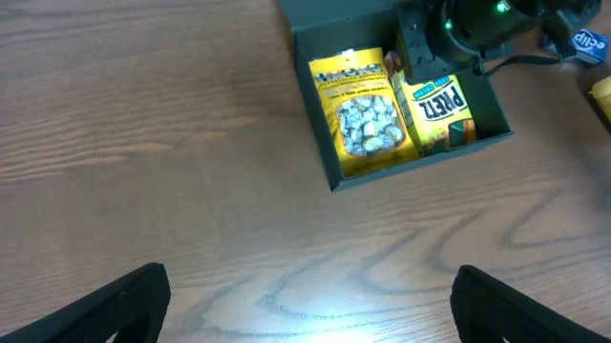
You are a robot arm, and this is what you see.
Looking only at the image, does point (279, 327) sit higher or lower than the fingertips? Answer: In the image, point (279, 327) appears lower than the fingertips.
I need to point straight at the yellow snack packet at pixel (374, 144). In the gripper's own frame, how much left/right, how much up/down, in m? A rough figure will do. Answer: Go 0.08 m right and 0.06 m down.
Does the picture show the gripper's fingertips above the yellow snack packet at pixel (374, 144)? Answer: No.
